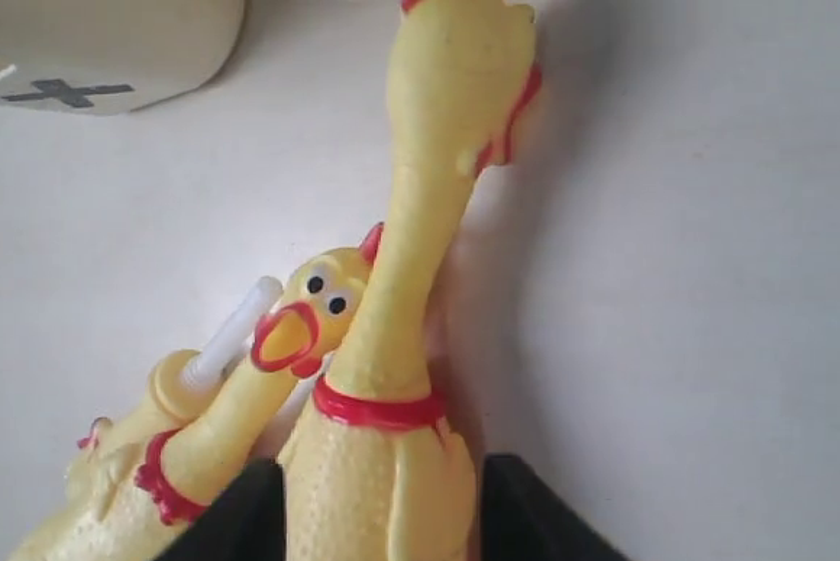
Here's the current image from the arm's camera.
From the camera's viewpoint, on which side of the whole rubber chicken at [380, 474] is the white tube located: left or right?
left

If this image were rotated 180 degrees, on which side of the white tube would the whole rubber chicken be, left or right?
left

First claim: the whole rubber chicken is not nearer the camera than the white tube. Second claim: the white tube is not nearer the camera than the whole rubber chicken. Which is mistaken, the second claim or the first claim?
the first claim

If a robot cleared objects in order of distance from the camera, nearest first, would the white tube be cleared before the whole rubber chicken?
no

